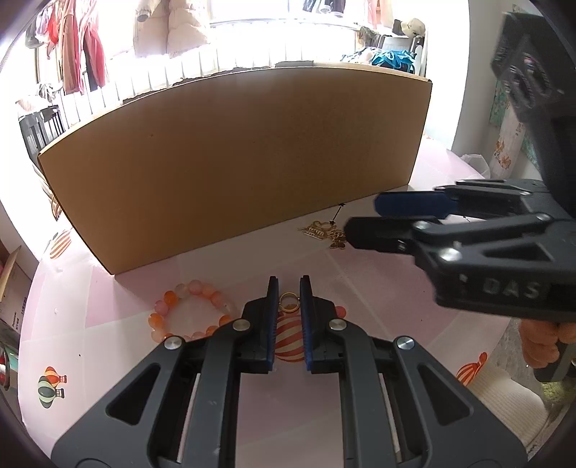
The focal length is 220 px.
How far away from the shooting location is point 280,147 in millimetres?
126

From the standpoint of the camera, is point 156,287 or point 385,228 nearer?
point 385,228

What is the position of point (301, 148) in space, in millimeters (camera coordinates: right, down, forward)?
(7, -50, 131)

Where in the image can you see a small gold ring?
(289, 301)

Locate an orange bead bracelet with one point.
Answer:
[189,311]

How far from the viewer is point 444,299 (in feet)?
0.172

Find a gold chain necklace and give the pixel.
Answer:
(324, 232)

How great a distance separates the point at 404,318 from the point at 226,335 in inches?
3.90

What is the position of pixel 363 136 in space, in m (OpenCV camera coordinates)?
(0.052, -0.067, 0.143)

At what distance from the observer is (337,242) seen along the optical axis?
6.14 inches

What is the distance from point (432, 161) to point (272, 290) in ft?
0.948

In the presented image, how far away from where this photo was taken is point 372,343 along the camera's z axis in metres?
0.071

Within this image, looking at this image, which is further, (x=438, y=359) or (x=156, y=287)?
(x=156, y=287)

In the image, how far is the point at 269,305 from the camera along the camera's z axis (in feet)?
0.301

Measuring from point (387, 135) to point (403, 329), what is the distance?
139 mm

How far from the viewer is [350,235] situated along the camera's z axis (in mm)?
118

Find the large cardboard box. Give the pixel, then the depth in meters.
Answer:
(234, 162), 0.121 meters

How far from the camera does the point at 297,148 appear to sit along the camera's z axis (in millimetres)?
130

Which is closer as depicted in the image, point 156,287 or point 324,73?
point 324,73

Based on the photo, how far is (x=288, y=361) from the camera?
0.323ft

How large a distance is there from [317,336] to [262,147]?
102 mm
